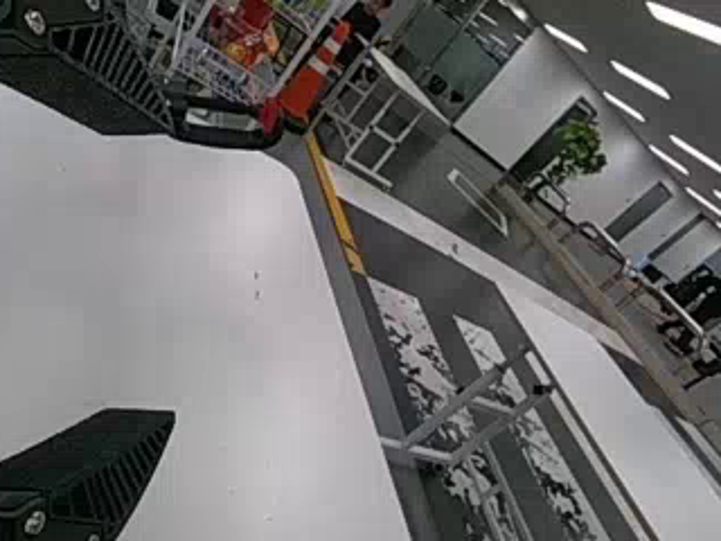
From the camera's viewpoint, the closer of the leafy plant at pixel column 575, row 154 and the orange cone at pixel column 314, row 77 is the orange cone.
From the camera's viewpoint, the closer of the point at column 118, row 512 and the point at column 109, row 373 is the point at column 118, row 512.
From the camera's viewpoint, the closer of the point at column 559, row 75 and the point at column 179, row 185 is the point at column 179, row 185.
